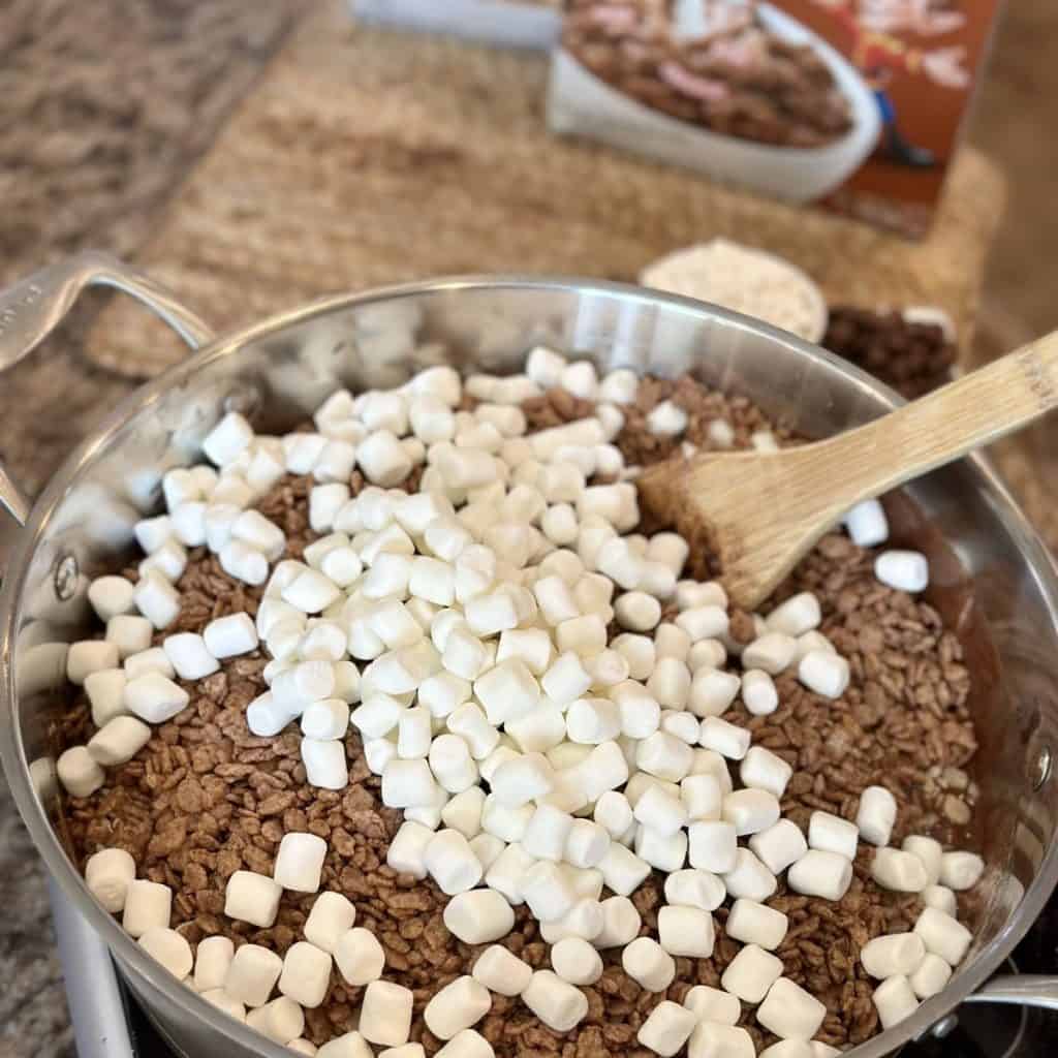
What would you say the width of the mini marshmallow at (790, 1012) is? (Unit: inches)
0.5 in, roughly.
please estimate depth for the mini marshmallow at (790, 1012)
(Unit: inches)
Looks like 16.4 in.
